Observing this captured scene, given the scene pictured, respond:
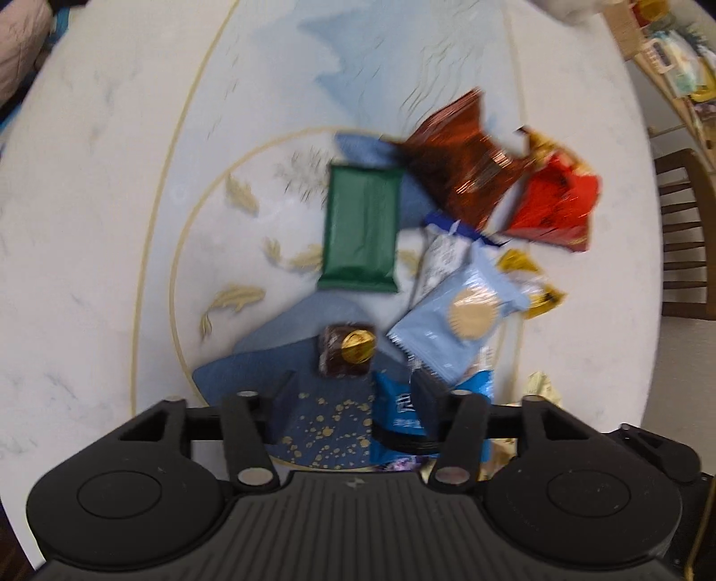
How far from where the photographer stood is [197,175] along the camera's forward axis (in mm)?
198

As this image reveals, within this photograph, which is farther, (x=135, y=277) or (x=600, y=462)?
(x=135, y=277)

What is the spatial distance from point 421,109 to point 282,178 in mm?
130

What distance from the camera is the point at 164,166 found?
19.1 cm

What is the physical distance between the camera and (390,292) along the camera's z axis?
0.732 feet

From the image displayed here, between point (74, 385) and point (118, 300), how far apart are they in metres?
0.08

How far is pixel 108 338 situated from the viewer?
0.18 metres

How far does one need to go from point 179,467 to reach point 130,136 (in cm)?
23.5

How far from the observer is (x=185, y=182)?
0.642ft

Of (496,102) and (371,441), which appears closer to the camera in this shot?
(371,441)

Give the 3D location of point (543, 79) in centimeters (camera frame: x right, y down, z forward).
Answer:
(22.1, -25.5, 28.3)

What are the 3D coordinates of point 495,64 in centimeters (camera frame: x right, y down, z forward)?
(14.7, -24.4, 26.4)

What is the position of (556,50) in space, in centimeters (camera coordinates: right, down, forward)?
(27.2, -33.6, 29.6)

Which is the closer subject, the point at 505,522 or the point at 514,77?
the point at 505,522

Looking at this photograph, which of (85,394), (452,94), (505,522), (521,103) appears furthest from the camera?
(521,103)

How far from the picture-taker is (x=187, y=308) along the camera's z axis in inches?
7.76

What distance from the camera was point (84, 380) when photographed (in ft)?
0.57

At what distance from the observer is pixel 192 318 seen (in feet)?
0.65

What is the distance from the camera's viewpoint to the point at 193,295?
198mm

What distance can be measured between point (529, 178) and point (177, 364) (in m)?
0.30

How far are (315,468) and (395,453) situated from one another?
5.9cm

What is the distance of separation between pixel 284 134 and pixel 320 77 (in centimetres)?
6.0

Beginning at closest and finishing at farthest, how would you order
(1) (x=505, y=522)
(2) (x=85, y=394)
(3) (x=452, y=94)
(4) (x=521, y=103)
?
(1) (x=505, y=522)
(2) (x=85, y=394)
(3) (x=452, y=94)
(4) (x=521, y=103)
